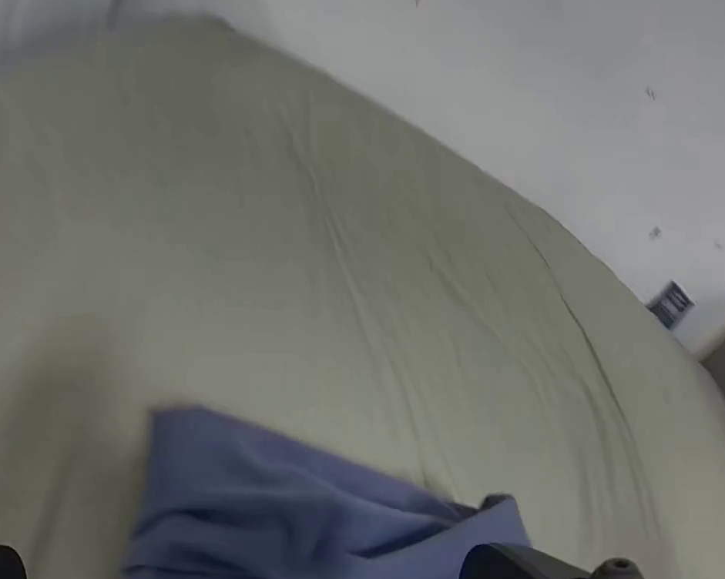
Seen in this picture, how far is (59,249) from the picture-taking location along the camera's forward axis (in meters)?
0.23

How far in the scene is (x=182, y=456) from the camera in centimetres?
18.5

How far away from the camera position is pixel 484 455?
32.3cm

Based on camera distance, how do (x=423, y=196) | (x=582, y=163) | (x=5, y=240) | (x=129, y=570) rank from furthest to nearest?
(x=582, y=163)
(x=423, y=196)
(x=5, y=240)
(x=129, y=570)

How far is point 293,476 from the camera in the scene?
206 millimetres

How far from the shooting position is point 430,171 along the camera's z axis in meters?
0.74

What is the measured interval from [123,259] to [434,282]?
30.6 cm

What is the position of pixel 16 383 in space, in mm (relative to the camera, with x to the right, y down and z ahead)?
(-164, 43, 161)

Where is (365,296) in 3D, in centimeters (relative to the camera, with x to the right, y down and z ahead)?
(0.3, 0.5, 36.8)

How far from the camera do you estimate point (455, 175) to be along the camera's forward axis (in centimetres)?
82.9

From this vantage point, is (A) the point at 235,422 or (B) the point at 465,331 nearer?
(A) the point at 235,422

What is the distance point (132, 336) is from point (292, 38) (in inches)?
36.63

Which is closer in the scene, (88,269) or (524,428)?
(88,269)

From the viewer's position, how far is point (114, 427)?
17.9cm

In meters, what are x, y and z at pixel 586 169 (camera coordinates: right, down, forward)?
(0.622, -0.330, 1.101)

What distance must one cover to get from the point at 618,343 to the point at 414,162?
50.3 cm

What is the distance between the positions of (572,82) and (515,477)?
1009 mm

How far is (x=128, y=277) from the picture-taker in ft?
0.80

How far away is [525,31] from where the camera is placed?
90.4cm

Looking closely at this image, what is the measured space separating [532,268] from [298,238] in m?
0.47

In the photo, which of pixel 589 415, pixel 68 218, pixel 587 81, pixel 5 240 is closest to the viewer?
pixel 5 240

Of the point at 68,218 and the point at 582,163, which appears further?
the point at 582,163

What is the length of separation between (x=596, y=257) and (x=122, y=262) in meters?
1.33
